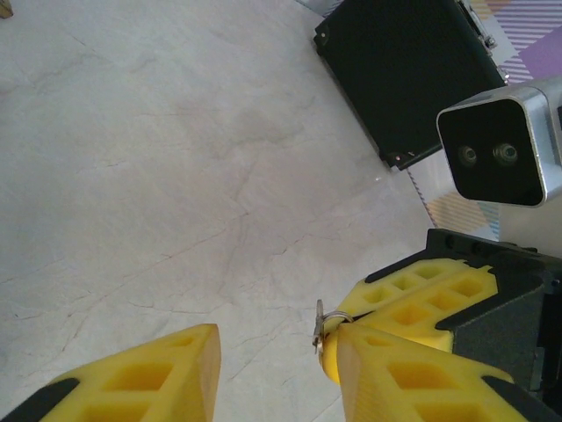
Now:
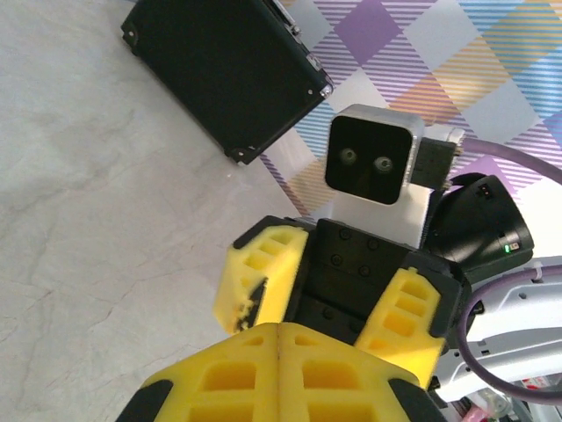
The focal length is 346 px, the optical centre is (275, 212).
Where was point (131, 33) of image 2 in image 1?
[323, 35]
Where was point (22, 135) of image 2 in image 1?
[242, 89]
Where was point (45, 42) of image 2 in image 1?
[262, 28]
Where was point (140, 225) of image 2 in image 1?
[312, 189]
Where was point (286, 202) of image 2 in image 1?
[427, 219]
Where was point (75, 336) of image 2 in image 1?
[260, 257]
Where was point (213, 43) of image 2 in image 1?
[400, 48]
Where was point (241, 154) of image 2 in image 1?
[397, 158]
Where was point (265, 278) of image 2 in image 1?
moved
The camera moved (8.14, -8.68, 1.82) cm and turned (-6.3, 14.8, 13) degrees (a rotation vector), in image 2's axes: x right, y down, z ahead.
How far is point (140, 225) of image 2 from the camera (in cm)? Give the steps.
Match in image 1: (312, 189)
Lens distortion: small
Corrected for the turn = (312, 189) rotated by (6.3, -14.8, -13) degrees = (212, 152)
Parallax in y = 152 - 225 = -73 px
Pixels from centre = 152 - 212 = -60 px
Depth = (focal length * move down - pixels from centre * move ahead) / parallax = (346 * (-8.68) - (-60) * 1.82) / (-73) = (-3003.28 - (-109.2)) / (-73) = -2894.08 / (-73) = 39.6 cm
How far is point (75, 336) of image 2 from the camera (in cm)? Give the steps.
Match in image 1: (260, 257)
Lens distortion: small
Corrected for the turn = (260, 257) rotated by (6.3, -14.8, -13) degrees = (175, 233)
Parallax in y = 233 - 336 = -103 px
Pixels from centre = 233 - 212 = 21 px
Depth = (focal length * move down - pixels from centre * move ahead) / parallax = (346 * (-8.68) - 21 * 1.82) / (-103) = (-3003.28 - 38.22) / (-103) = -3041.5 / (-103) = 29.5 cm
